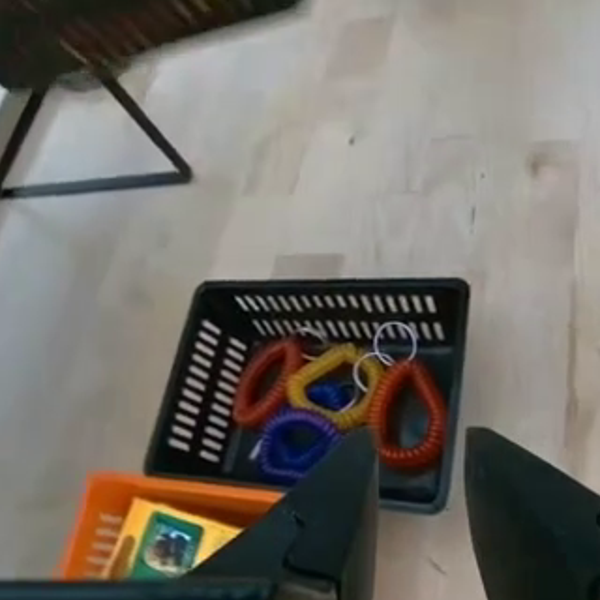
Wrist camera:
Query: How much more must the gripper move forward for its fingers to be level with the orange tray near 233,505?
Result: Looks like 14.5 cm.
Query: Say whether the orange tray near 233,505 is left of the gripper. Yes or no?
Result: yes
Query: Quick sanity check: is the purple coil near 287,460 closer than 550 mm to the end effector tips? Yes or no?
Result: yes
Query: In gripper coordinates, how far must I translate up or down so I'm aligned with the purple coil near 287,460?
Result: The gripper's vertical error to the purple coil near 287,460, expressed in its own frame, is 11.5 cm down.
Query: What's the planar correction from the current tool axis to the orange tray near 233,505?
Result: Go 7.1 cm to the left and 11.4 cm down.
